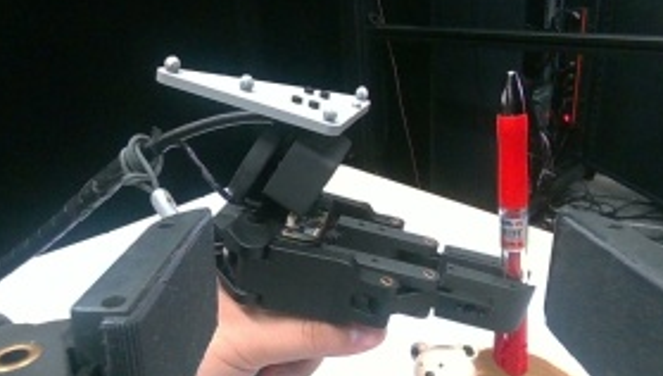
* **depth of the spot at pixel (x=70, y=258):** 53 centimeters
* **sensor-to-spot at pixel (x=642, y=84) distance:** 181 centimeters
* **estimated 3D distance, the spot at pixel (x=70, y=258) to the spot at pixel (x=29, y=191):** 72 centimeters
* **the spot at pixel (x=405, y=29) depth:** 143 centimeters
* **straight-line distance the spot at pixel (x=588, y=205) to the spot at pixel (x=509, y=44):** 109 centimeters
